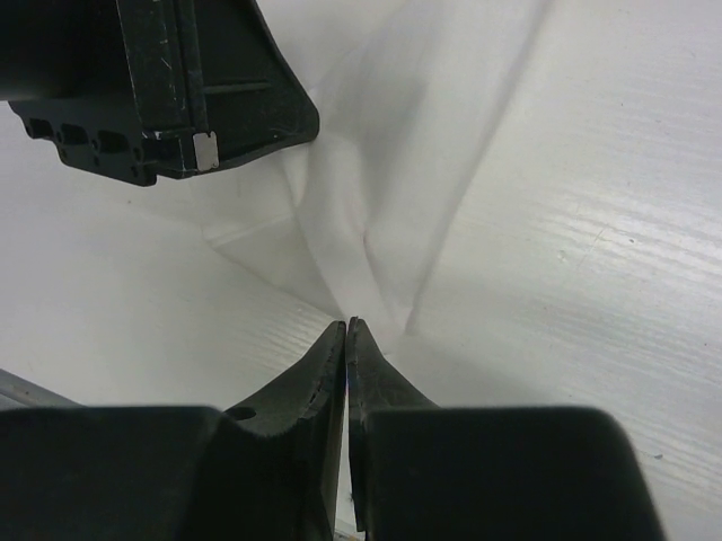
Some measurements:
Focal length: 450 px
> Estimate, in the real 3D scene, the distance from point (x=475, y=16) to the napkin at (x=384, y=225). Report lengths in millimetres.
95
> Say which is nearer to the lens: point (x=43, y=395) or the napkin at (x=384, y=225).
napkin at (x=384, y=225)
> How far away from the viewer does point (x=8, y=166) sit, in millimetres?
244
> delta depth point (x=648, y=98) vs point (x=165, y=163), in millimetres?
62
> checking depth order, point (x=475, y=16) or point (x=8, y=346) nearer the camera?
point (x=475, y=16)
> What distance separates point (x=369, y=38) from the camera, in millimetres?
196
